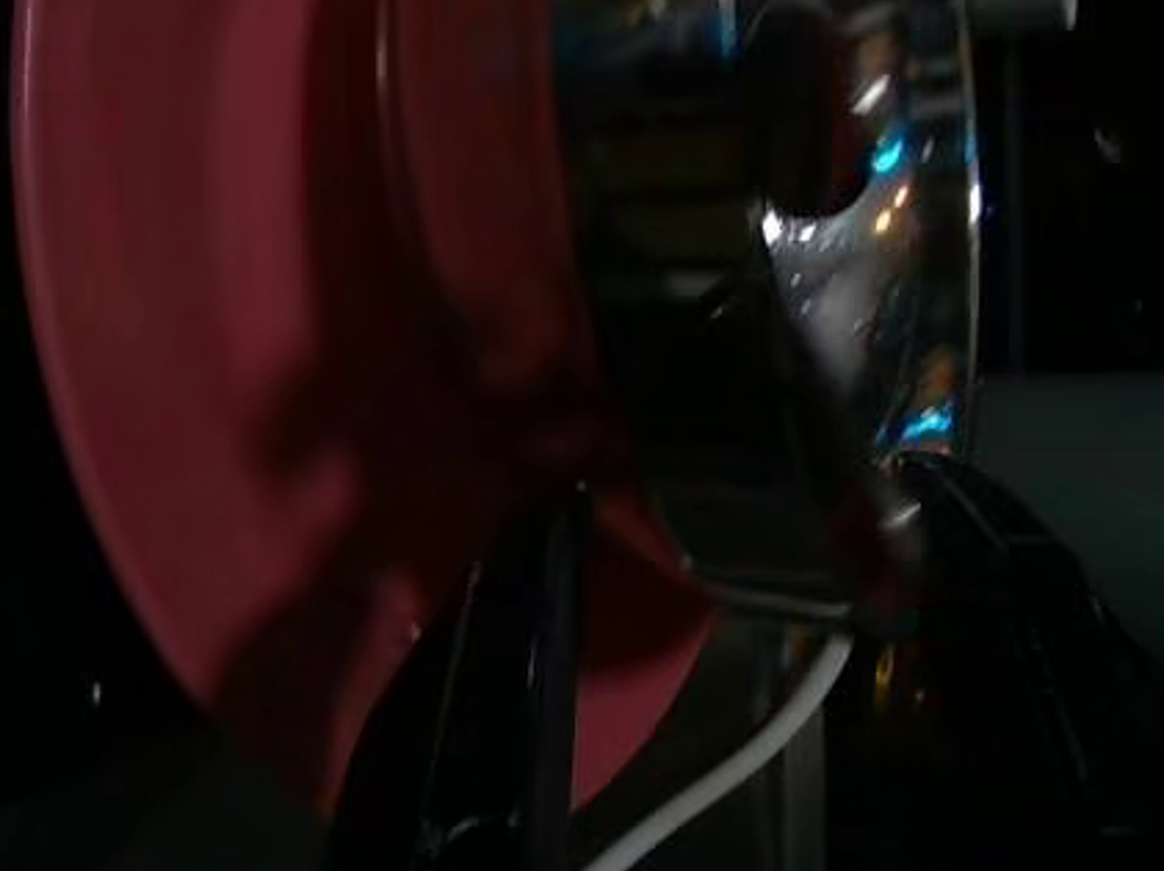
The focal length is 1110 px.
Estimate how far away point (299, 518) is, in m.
0.14
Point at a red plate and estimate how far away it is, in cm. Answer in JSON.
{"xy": [308, 305], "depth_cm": 14.3}
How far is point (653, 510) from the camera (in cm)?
11.2
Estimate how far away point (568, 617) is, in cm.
9.8
